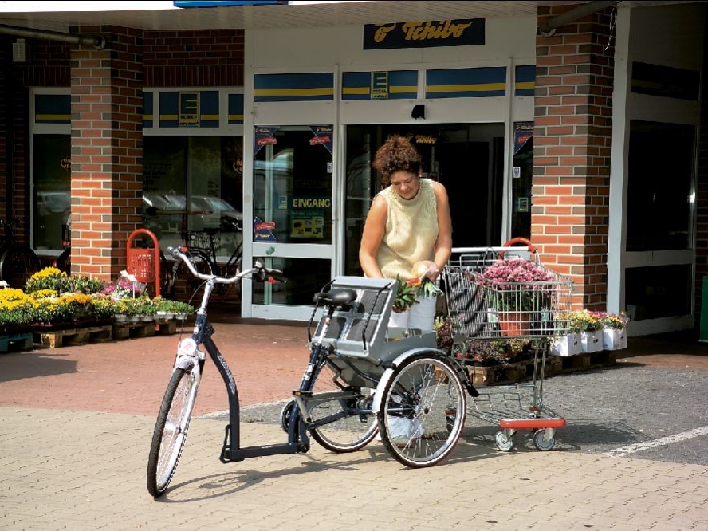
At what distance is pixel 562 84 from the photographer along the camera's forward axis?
11.3 m

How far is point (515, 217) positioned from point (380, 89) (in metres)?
2.17

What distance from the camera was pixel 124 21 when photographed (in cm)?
1320

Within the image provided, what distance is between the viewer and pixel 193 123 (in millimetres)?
16978

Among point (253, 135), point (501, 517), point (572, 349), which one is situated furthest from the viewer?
point (253, 135)

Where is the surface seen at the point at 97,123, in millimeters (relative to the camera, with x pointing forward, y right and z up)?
(13813, -2929, 1626)

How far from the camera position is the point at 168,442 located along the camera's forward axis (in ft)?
20.8

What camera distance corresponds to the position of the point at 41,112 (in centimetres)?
1788

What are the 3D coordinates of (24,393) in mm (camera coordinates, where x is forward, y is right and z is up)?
(9376, -2557, -993)

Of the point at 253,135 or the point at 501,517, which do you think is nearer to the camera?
the point at 501,517

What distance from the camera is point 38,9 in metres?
12.7

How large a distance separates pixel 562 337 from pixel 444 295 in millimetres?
3130

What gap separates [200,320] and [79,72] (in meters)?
8.07

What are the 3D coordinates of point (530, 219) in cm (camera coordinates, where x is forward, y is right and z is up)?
(1282, 187, 49)

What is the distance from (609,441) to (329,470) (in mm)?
1989

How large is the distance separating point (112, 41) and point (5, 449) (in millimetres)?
7327

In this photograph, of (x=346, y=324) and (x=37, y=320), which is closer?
(x=346, y=324)

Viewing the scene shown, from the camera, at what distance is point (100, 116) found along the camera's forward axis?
13.8 metres

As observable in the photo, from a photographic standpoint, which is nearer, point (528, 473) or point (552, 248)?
point (528, 473)

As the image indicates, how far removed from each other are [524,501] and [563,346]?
4238mm

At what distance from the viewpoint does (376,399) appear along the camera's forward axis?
681cm

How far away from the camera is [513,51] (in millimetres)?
13153

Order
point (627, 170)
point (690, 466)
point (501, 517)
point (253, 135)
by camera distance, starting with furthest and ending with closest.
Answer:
point (253, 135), point (627, 170), point (690, 466), point (501, 517)
